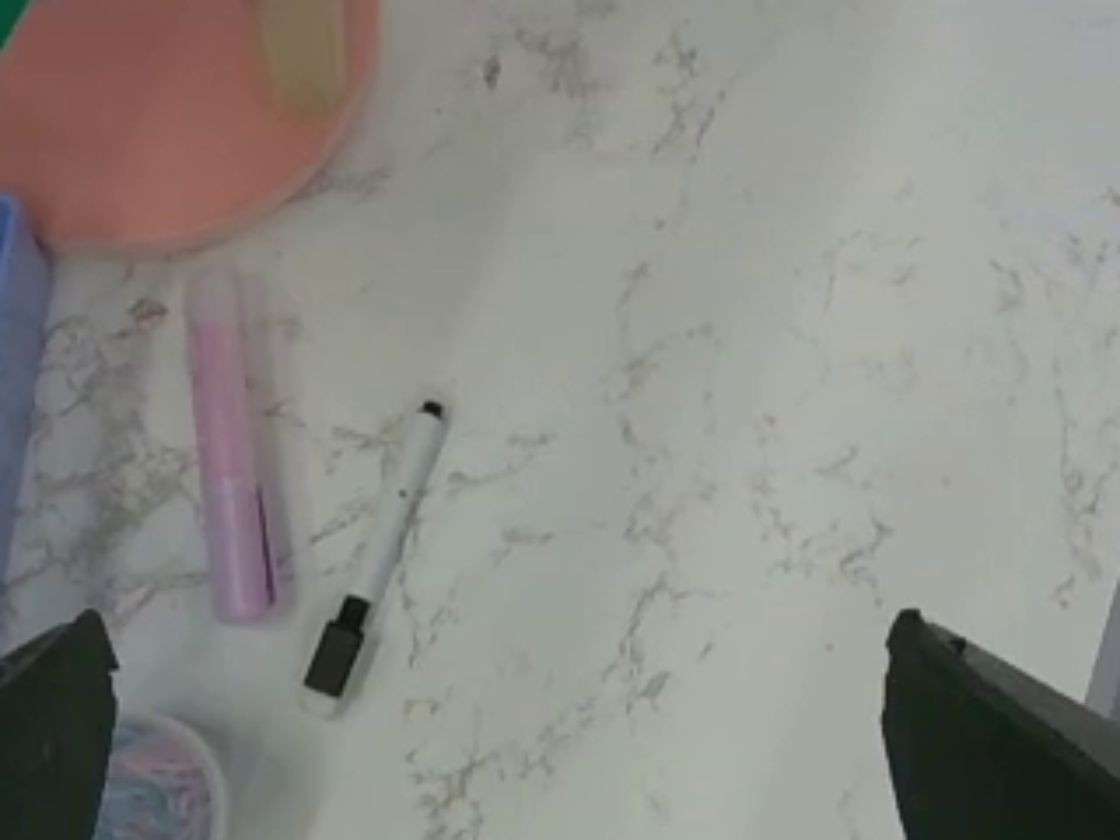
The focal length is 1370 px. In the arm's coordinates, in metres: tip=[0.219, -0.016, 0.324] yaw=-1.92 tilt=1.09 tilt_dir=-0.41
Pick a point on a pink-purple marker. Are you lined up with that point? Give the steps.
Pink-purple marker: at (243, 568)
Going straight down, the gripper lands at: (397, 745)
Offset right in the picture ≈ -0.051 m
Offset up in the picture ≈ 0.055 m
Picture right, in the arm's axes = (cos(yaw), sin(yaw)) = (cos(-1.92), sin(-1.92)) = (-0.342, -0.940)
Picture up, in the arm's axes = (-sin(yaw), cos(yaw)) = (0.940, -0.342)
Move = offset right · picture right + offset up · picture up = -0.051 · (-0.342, -0.940) + 0.055 · (0.940, -0.342) = (0.069, 0.029) m
New position = tip + move = (0.219, -0.016) + (0.069, 0.029) = (0.288, 0.013) m
Distance to move = √(0.069² + 0.029²) = 0.075 m
Lined up (within 0.02 m)? 0.075 ≥ 0.02, so no
